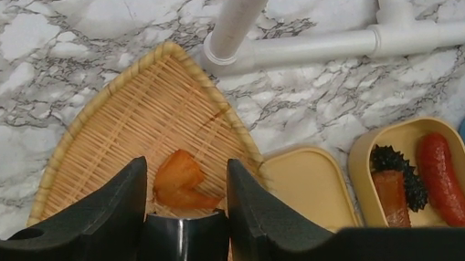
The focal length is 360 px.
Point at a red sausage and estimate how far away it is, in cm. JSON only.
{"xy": [447, 197], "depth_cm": 34.1}
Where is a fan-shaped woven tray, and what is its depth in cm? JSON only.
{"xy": [162, 108], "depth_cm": 33.5}
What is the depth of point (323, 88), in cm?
37.2
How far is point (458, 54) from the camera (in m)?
0.393
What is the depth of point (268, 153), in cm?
35.7
